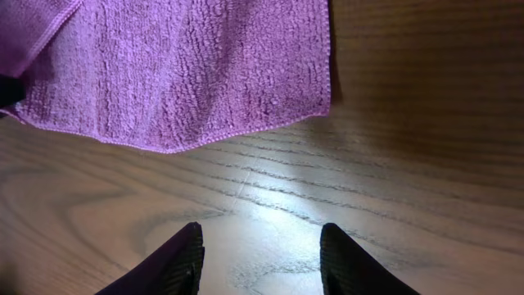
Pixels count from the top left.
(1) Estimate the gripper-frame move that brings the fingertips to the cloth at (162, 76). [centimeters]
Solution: 5.9 centimetres to the left, 4.3 centimetres up and 9.1 centimetres forward, gripper frame.
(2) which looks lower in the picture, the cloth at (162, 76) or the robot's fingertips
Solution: In the picture, the robot's fingertips appear lower than the cloth at (162, 76).
